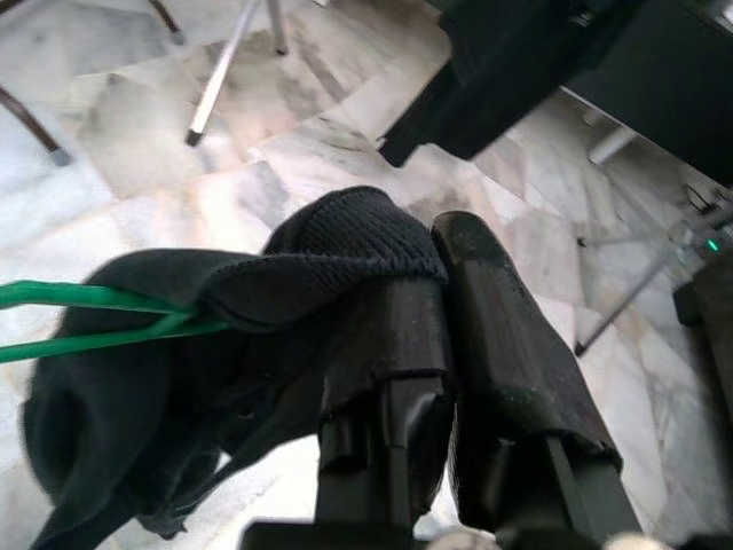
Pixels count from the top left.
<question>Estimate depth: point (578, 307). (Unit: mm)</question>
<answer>Roughly 1236 mm.</answer>
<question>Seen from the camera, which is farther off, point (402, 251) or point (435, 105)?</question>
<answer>Point (435, 105).</answer>
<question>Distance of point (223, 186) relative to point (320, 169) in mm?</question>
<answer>Roughly 231 mm.</answer>
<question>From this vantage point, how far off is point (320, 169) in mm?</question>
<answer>Roughly 1065 mm.</answer>
